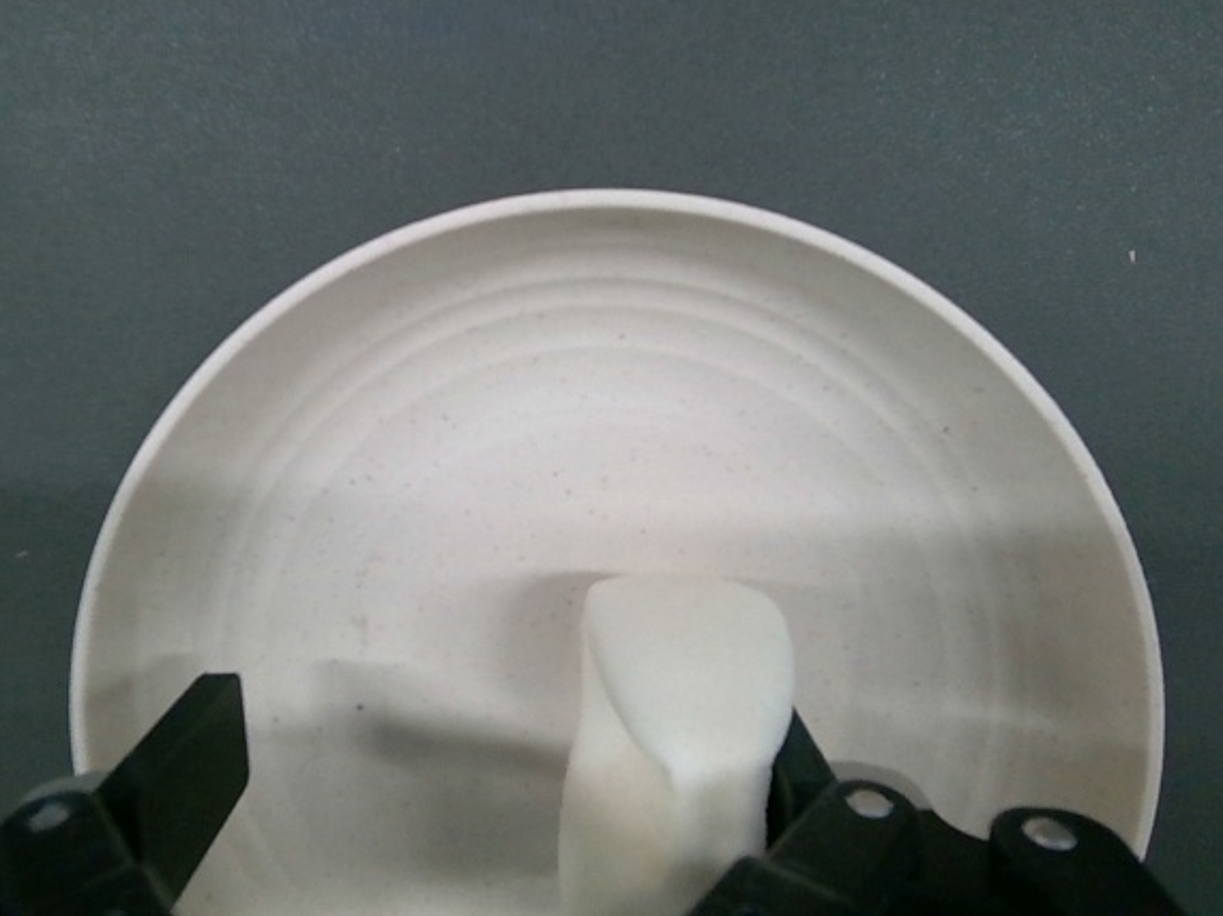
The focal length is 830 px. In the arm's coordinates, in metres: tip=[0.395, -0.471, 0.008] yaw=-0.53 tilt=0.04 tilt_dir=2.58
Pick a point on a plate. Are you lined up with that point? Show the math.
Plate: at (528, 400)
Going straight down, the gripper lands at: (497, 696)
Error right in the picture ≈ 0.008 m
Error up in the picture ≈ 0.064 m
Picture right, in the arm's axes = (cos(yaw), sin(yaw)) = (cos(-0.53), sin(-0.53)) = (0.863, -0.506)
Picture up, in the arm's axes = (-sin(yaw), cos(yaw)) = (0.506, 0.863)
Move = error right × picture right + error up × picture up = 0.008 × (0.863, -0.506) + 0.064 × (0.506, 0.863) = (0.039, 0.051) m
Target = tip + move = (0.395, -0.471) + (0.039, 0.051) = (0.434, -0.420) m
Distance to move = √(0.039² + 0.051²) = 0.064 m
Lined up (within 0.02 m)? 0.064 ≥ 0.02, so no
